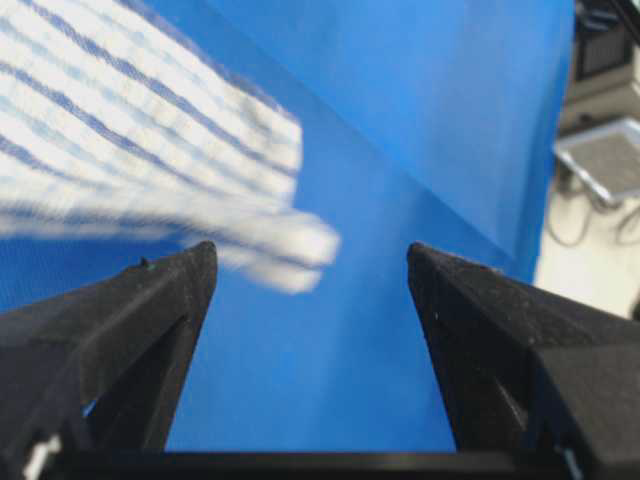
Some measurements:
what depth is the towel at pixel [151, 131] at
Answer: 24.2 cm
Which is farther away in this picture, the spot at pixel [616, 79] or the spot at pixel [445, 134]?
Answer: the spot at pixel [616, 79]
Tell me the distance from the viewpoint to the spot at pixel [570, 342].
Answer: 9.4 cm
Is the spot at pixel [241, 234] more distant from the camera than 17 cm? (Y/N)
Answer: Y
If you stretched a string from the spot at pixel [156, 108] straight to the towel at pixel [151, 131], how long would it be?
Answer: 1.0 cm
Q: distance between the spot at pixel [241, 234] and the spot at pixel [445, 134]?
Answer: 17.4 cm
